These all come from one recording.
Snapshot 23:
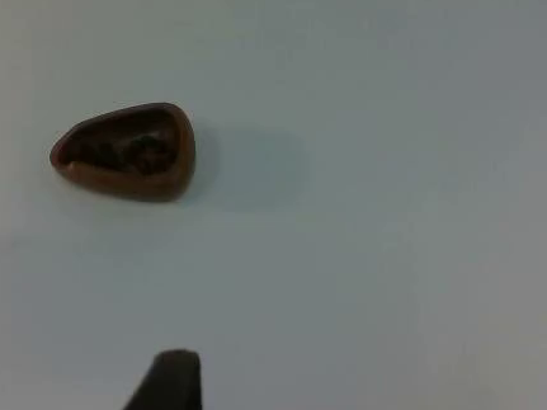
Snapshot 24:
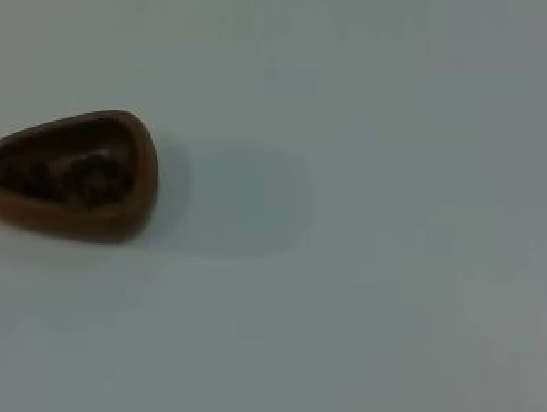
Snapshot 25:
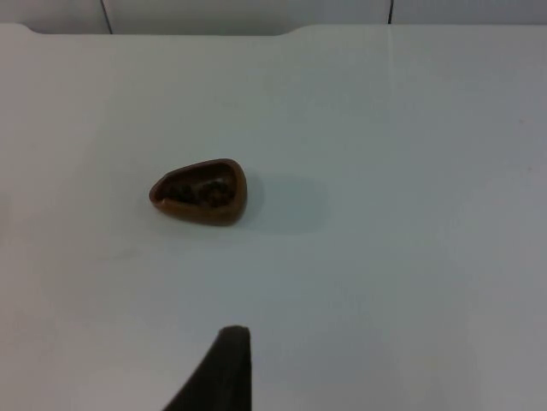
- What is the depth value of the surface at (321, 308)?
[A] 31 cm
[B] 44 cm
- B
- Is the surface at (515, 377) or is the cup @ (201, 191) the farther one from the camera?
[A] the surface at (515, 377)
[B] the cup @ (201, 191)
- B
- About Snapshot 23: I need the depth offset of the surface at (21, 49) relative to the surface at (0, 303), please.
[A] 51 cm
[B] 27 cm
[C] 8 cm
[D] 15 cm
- D
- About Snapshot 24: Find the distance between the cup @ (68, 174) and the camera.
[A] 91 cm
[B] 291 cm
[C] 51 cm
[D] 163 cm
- C
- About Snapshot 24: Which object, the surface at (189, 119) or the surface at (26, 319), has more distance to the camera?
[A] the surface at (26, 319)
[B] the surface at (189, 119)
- B
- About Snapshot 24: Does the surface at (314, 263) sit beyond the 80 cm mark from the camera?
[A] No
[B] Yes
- A
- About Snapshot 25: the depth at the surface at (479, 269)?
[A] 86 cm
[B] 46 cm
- B
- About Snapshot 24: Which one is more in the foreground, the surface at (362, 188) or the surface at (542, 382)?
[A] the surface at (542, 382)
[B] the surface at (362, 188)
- A
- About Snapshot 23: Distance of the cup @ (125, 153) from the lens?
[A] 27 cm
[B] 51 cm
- B
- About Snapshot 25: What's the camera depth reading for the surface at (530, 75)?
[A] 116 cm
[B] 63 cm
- B
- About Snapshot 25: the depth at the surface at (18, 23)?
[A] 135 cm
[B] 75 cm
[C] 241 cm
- B
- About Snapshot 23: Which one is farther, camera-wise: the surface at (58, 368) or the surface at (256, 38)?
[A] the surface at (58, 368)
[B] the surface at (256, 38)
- B
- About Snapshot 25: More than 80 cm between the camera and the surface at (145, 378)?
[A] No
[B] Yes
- A
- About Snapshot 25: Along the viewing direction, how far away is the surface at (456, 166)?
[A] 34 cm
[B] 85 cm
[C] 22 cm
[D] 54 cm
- D
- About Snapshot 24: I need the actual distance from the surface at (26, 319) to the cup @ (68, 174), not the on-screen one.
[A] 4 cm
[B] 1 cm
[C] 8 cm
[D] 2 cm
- C
